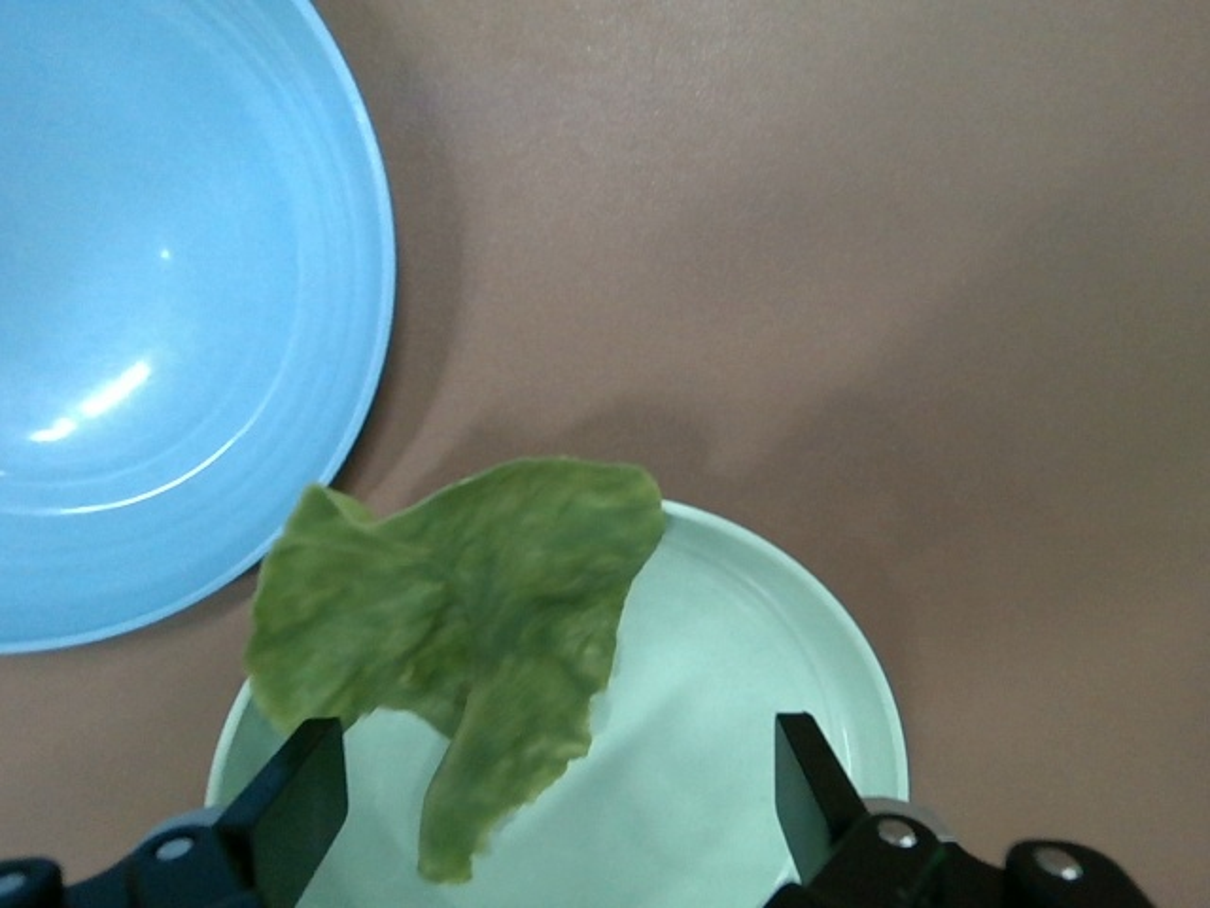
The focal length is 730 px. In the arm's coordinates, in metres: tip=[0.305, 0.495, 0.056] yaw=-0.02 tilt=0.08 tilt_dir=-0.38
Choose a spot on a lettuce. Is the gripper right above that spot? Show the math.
Lettuce: at (464, 610)
Going straight down, the gripper lands at: (558, 661)
Offset right in the picture ≈ -0.023 m
Offset up in the picture ≈ 0.017 m
Picture right, in the arm's axes = (cos(yaw), sin(yaw)) = (cos(-0.02), sin(-0.02)) = (1.000, -0.020)
Picture up, in the arm's axes = (-sin(yaw), cos(yaw)) = (0.020, 1.000)
Move = offset right × picture right + offset up × picture up = -0.023 × (1.000, -0.020) + 0.017 × (0.020, 1.000) = (-0.023, 0.017) m
Goal = tip + move = (0.305, 0.495) + (-0.023, 0.017) = (0.282, 0.512) m
Distance to move = √((-0.023)² + 0.017²) = 0.029 m
Lined up (within 0.02 m)? 0.029 ≥ 0.02, so no
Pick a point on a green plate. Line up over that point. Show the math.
Green plate: at (732, 638)
Going straight down, the gripper lands at: (558, 661)
Offset right in the picture ≈ 0.051 m
Offset up in the picture ≈ -0.001 m
Picture right, in the arm's axes = (cos(yaw), sin(yaw)) = (cos(-0.02), sin(-0.02)) = (1.000, -0.020)
Picture up, in the arm's axes = (-sin(yaw), cos(yaw)) = (0.020, 1.000)
Move = offset right × picture right + offset up × picture up = 0.051 × (1.000, -0.020) + (-0.001) × (0.020, 1.000) = (0.051, -0.002) m
Goal = tip + move = (0.305, 0.495) + (0.051, -0.002) = (0.356, 0.493) m
Distance to move = √(0.051² + (-0.002)²) = 0.051 m
Lined up to begin with (within 0.02 m)? 0.051 ≥ 0.02, so no
